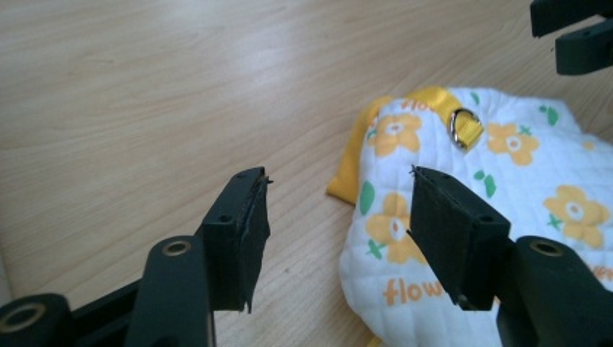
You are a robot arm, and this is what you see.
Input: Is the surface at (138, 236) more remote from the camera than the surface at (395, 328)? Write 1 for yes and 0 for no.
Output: 1
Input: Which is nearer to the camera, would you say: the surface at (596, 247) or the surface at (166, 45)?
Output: surface at (596, 247)
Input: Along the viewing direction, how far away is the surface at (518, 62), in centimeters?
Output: 29.3
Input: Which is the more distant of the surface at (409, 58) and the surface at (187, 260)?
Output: surface at (409, 58)
